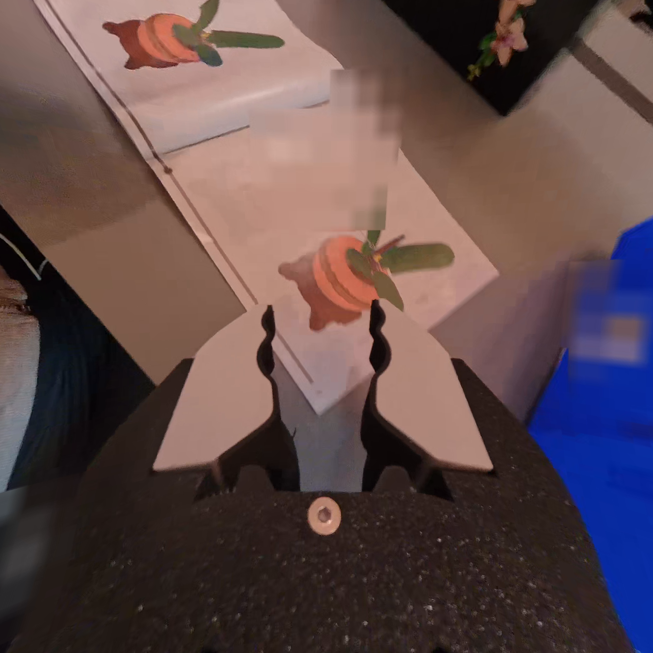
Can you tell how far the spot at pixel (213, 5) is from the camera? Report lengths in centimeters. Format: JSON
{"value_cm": 23.1}
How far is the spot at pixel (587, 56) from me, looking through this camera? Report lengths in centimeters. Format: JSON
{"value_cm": 34.0}
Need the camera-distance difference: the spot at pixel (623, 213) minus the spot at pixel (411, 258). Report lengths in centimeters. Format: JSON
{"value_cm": 6.6}
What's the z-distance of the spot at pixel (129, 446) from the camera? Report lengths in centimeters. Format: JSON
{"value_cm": 6.4}
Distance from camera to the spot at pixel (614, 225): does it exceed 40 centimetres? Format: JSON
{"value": false}
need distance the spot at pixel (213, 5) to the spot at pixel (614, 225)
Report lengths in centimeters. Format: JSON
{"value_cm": 40.7}
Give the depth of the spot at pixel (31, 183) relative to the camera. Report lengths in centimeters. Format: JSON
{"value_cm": 15.9}
